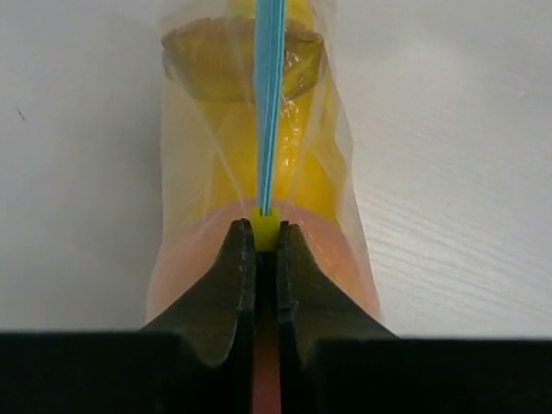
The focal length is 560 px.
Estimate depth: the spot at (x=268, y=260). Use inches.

4.6 inches

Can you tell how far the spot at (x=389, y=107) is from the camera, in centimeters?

32.0 centimeters

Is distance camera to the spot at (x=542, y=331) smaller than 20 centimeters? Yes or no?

No

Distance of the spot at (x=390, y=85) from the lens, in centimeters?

32.2 centimeters

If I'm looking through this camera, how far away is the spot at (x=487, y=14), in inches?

13.0 inches

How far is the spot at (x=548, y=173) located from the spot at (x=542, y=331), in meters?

0.090 meters

